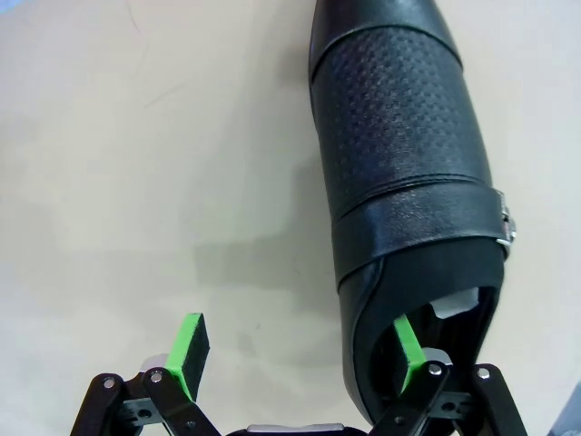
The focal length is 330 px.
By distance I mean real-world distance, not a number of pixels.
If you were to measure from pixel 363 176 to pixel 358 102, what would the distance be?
31 mm

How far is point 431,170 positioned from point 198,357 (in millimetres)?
111

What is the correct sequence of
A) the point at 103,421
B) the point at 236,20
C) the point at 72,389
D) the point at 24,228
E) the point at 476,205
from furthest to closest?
the point at 72,389 > the point at 24,228 > the point at 236,20 > the point at 476,205 > the point at 103,421

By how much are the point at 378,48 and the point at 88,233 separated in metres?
0.20

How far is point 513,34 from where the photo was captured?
0.531ft

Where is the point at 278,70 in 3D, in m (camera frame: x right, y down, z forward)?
(-0.007, -0.086, 0.171)

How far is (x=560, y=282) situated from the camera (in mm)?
216

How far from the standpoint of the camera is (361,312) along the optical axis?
11.3cm

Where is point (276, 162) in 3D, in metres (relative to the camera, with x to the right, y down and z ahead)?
(-0.008, -0.036, 0.186)

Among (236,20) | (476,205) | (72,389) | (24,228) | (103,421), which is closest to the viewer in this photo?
(103,421)

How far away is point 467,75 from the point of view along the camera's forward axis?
0.17 meters

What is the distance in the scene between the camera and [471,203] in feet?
0.35

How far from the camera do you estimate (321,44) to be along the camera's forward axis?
13.6 cm

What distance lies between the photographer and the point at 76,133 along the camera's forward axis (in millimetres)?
176

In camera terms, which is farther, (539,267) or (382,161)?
(539,267)

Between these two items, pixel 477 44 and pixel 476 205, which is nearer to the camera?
pixel 476 205

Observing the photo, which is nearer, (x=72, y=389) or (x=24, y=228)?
(x=24, y=228)

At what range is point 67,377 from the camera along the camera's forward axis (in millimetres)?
233

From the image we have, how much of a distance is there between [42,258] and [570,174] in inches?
16.26

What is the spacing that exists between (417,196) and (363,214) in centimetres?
2.0

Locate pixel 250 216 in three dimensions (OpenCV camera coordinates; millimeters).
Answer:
(-24, -5, 194)

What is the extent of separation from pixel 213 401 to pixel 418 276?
0.21 m

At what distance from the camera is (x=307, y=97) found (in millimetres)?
176
